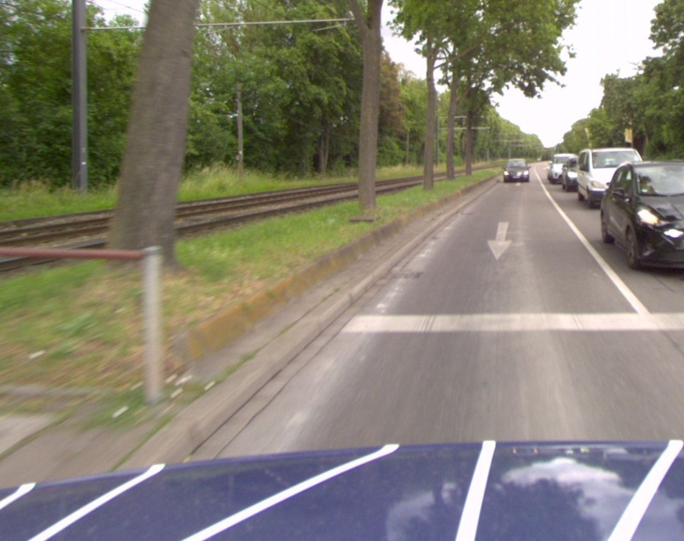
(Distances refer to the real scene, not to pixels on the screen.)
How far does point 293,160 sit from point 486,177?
1344 cm

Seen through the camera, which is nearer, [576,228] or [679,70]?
[576,228]

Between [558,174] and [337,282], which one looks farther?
[558,174]

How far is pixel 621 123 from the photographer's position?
57362 mm

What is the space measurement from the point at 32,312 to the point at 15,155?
17791 mm

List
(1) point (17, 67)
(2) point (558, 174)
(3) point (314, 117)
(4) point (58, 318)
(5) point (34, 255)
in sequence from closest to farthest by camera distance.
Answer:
(4) point (58, 318) < (5) point (34, 255) < (1) point (17, 67) < (2) point (558, 174) < (3) point (314, 117)

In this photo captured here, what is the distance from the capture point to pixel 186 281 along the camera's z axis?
633 cm

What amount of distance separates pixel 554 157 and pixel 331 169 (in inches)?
734

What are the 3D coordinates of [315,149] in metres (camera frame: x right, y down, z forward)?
(-1.60, -8.80, 41.61)

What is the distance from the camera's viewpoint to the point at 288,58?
111 ft

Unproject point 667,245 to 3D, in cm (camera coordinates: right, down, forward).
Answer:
(398, -22, 611)

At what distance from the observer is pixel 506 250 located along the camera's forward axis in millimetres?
9548

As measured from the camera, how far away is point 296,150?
4007cm

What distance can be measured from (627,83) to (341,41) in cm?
3814

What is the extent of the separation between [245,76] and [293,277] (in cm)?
2839

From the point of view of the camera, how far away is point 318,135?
38790 millimetres

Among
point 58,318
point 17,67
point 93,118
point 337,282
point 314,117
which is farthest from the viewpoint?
point 314,117

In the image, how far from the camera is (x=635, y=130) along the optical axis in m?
65.3

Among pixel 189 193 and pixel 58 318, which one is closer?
pixel 58 318

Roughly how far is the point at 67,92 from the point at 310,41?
14961 millimetres

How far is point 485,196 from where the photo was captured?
23.7m

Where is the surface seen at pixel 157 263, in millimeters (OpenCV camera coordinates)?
(-1605, -119, 5907)

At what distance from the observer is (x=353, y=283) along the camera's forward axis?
290 inches
